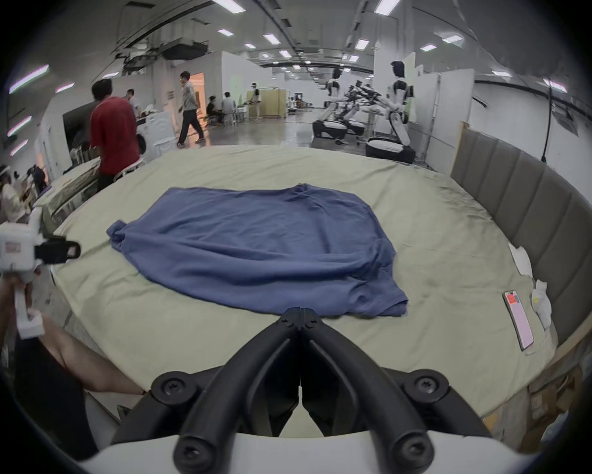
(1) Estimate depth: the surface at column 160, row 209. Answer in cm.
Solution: Approximately 44.3cm.
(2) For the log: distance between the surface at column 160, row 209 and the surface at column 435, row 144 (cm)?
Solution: Approximately 360.9cm.
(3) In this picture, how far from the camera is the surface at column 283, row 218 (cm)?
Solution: Approximately 42.7cm.
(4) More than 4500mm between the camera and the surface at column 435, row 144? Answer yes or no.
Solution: No.
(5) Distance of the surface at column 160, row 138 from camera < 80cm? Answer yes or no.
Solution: No.
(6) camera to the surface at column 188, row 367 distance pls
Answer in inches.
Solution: Approximately 6.8in.
